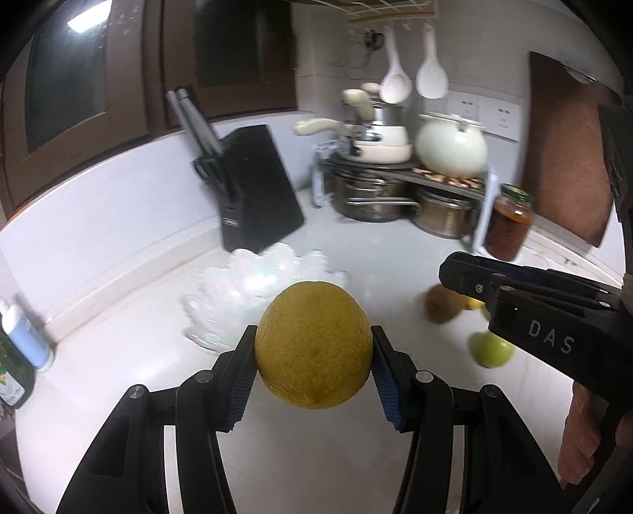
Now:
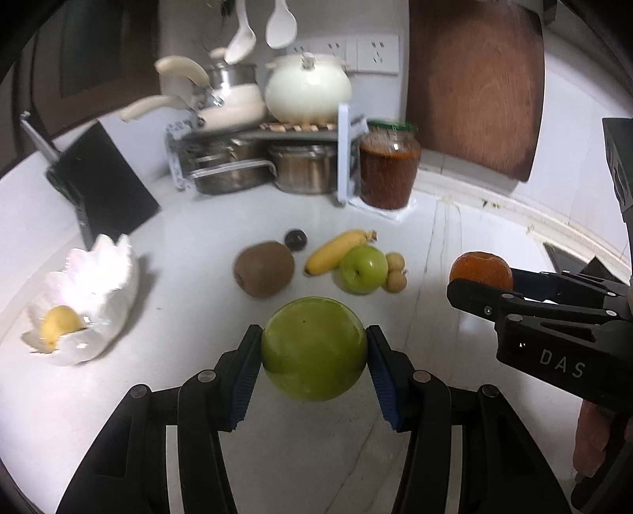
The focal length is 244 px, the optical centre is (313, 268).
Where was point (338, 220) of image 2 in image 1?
hidden
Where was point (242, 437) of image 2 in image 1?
hidden
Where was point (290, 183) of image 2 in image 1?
[431, 225]
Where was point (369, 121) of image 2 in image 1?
[502, 187]
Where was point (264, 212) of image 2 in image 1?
[413, 248]
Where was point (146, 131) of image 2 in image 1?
[290, 144]
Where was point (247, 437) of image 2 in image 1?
hidden
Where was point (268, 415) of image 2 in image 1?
hidden
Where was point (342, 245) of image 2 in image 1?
hidden
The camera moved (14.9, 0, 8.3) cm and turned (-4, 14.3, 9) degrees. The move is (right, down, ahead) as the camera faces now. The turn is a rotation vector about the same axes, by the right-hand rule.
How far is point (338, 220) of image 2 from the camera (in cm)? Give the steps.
Match in image 1: hidden, so can't triangulate
Depth: about 36.4 cm
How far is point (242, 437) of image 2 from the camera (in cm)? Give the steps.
Match in image 1: hidden, so can't triangulate
Depth: about 14.1 cm
